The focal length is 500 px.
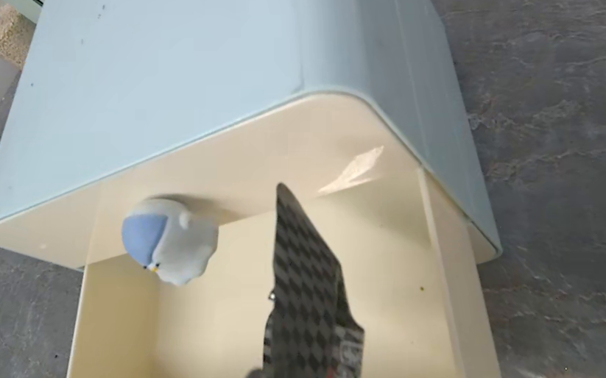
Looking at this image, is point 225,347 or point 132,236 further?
point 225,347

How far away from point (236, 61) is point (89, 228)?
0.097 m

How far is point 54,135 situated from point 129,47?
43 millimetres

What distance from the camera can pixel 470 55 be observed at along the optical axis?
0.947 ft

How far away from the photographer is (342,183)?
0.547 ft

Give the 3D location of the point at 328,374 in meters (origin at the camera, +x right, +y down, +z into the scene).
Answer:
(0.005, 0.034, 0.109)

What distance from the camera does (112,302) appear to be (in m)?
0.246

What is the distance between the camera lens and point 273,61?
130 mm

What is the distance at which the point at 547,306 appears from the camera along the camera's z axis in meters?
0.233

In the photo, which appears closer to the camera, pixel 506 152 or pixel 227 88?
pixel 227 88

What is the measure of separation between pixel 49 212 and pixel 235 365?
0.347 ft

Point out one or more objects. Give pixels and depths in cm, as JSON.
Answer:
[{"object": "pale blue drawer", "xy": [224, 20], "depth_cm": 14.7}, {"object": "black checkered cookie packet", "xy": [311, 297], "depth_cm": 10.9}]

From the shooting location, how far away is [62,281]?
0.423 meters

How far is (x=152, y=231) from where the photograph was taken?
0.528ft

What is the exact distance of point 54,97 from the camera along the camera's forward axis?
0.192m

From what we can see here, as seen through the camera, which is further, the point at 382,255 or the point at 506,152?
the point at 506,152

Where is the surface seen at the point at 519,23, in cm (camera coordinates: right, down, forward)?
(12.2, -8.9, 27.8)
